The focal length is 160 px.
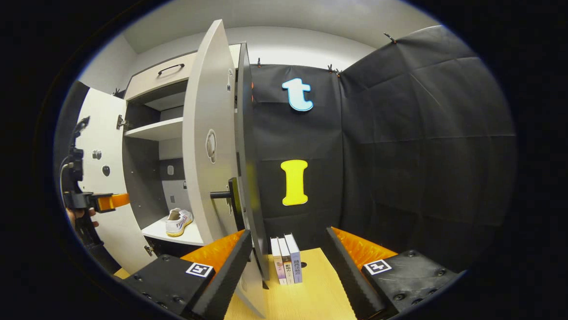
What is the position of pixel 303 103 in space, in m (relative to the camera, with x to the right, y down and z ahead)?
(0.126, -0.420, 0.966)

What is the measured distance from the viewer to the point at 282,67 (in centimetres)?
96.1

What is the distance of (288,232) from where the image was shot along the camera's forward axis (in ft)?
3.211

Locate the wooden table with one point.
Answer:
[310,303]

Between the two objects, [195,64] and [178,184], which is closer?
[195,64]

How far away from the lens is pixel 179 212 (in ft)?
1.696

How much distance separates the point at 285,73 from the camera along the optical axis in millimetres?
962

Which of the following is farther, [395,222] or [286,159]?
[286,159]

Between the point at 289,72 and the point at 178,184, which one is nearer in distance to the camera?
the point at 178,184

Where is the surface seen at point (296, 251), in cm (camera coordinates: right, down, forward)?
(4.6, 38.3, 48.7)

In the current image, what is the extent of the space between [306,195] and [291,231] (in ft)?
1.049

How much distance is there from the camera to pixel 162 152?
2.061 ft

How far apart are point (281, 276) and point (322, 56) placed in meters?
1.703

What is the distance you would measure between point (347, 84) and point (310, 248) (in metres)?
1.419

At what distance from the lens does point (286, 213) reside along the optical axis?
975 mm

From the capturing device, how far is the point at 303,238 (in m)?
1.001

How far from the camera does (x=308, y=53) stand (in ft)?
3.317

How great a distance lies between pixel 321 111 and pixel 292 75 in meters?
0.371
